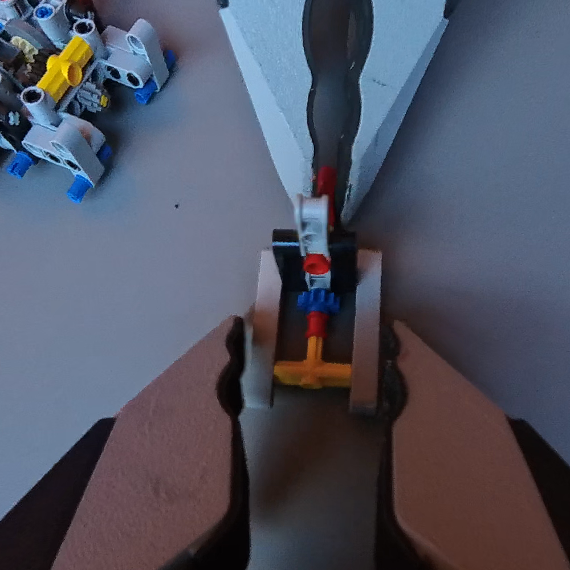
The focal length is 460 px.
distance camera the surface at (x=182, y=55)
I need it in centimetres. 20.8
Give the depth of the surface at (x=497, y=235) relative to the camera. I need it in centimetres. 16.4
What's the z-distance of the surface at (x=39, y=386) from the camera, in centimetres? 15.6
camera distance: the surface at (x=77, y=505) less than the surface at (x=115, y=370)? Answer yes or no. Yes.
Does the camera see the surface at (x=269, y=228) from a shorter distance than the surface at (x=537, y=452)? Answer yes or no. No.
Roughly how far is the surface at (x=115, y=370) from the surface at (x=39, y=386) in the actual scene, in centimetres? 2.6
